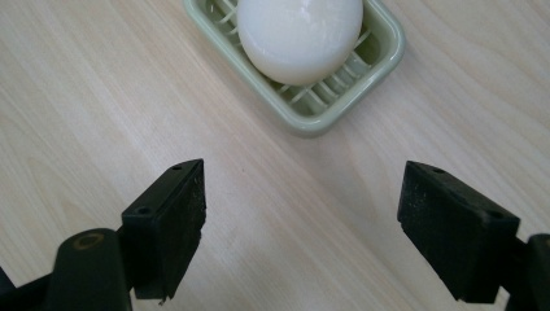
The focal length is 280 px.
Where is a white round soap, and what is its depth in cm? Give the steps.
Location: (298, 34)
Endpoints: (241, 42), (354, 42)
Size in pixels = 354 − 241 = 113 px
Real size ≈ 5.7 cm
Distance from the camera = focal length × real size ÷ size in pixels = 280 × 5.7 ÷ 113 = 14.1 cm
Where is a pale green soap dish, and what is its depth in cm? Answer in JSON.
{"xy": [310, 106], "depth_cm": 17.9}
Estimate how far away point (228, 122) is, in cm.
19.5
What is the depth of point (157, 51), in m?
0.199
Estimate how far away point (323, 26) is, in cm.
13.8
